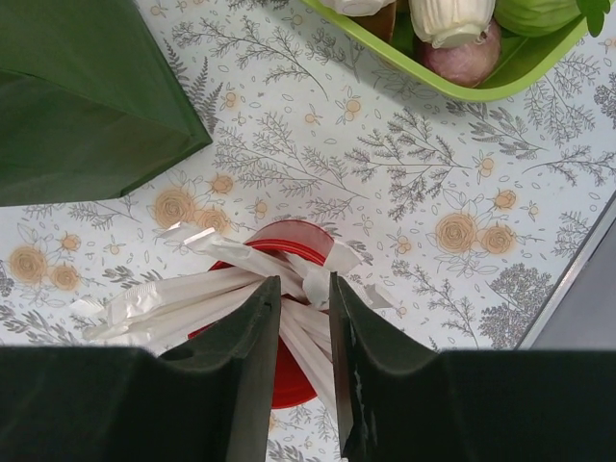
In terms of distance to the camera, which is greater: the surface at column 229, row 220 or the surface at column 51, row 152? Answer in a sentence.

I think the surface at column 229, row 220.

State how much farther from the camera the surface at column 466, row 322 is than the surface at column 429, row 43. Tell me briefly.

Estimated 3.8 inches.

Between the surface at column 227, row 346 and the surface at column 320, row 110, which is at greater depth? Answer in a sentence.

I think the surface at column 320, row 110.

Tell me how far into the scene the surface at column 125, row 256 sits, measured from the camera. Tell me briefly.

Around 15.3 inches.

Please compute the straight-line distance between the surface at column 227, row 346 and the surface at column 51, row 152. Tell me briefly.

Somewhere around 7.0 inches.

